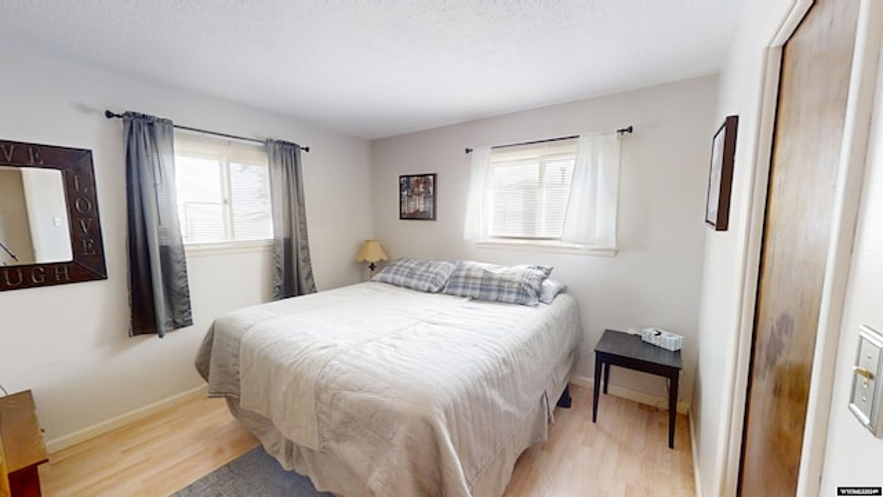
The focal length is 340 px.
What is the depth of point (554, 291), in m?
2.54
